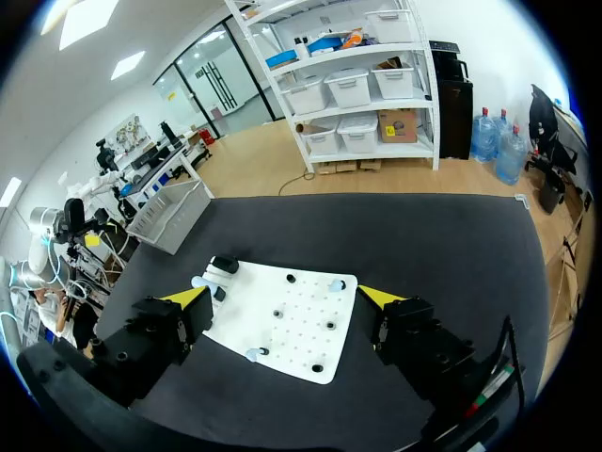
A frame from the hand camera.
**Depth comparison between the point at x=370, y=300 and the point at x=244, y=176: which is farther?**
The point at x=244, y=176.

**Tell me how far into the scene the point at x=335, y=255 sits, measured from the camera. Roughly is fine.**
31 cm.

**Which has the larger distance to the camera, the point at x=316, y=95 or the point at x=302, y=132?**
The point at x=302, y=132.

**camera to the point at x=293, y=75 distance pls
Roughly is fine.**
150 cm.

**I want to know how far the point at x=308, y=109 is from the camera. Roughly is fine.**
132 cm.

